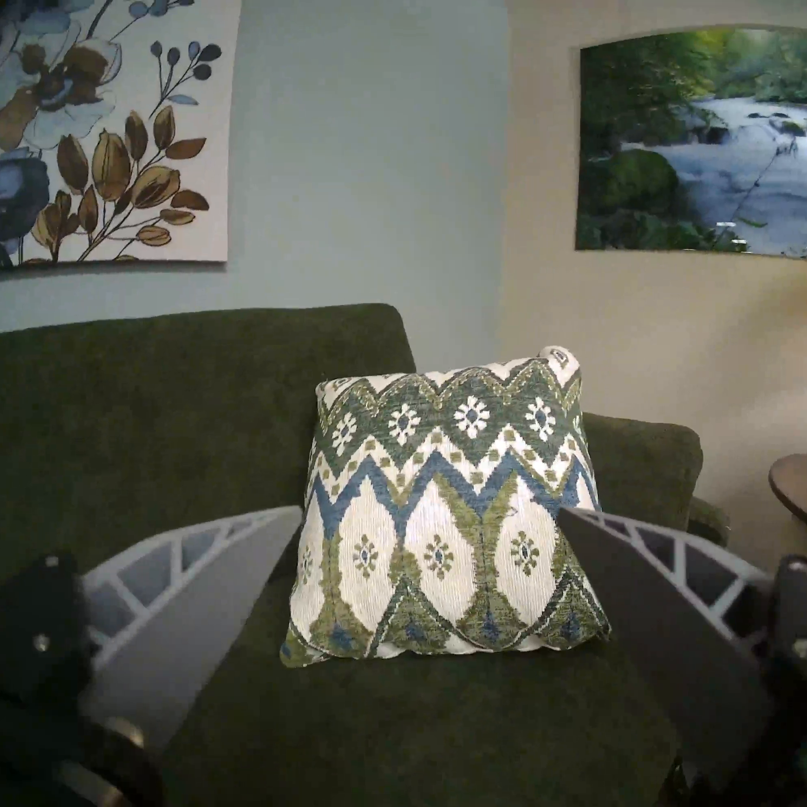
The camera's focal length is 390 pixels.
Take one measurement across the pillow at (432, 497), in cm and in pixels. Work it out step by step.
True size ≈ 33.4 cm
Edge pixels: (421, 373), (446, 653)
Apparent size = √((446 - 421)² + (653 - 373)²) = 281 px
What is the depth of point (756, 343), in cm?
115.7
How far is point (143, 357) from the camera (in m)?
0.51
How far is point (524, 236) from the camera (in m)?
1.64
